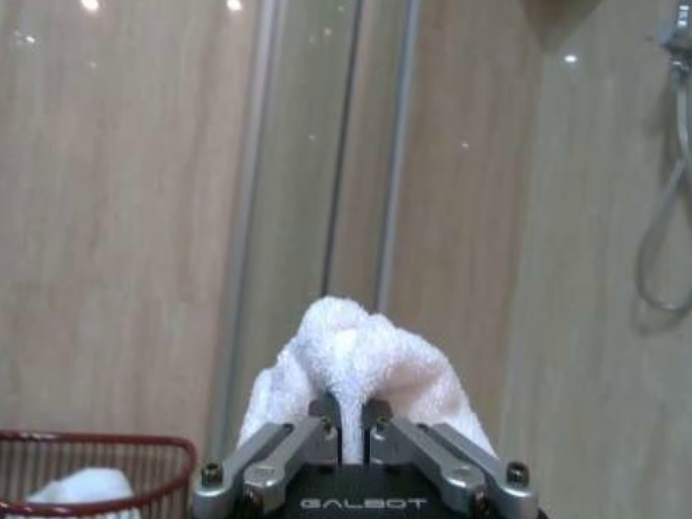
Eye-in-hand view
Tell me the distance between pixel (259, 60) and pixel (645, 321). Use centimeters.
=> 97.5 cm.
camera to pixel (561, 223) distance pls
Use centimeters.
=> 127.0 cm.
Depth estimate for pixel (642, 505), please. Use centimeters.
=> 101.3 cm.
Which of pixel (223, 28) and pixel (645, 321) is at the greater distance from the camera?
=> Pixel (645, 321).
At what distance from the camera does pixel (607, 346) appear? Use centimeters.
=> 112.5 cm.
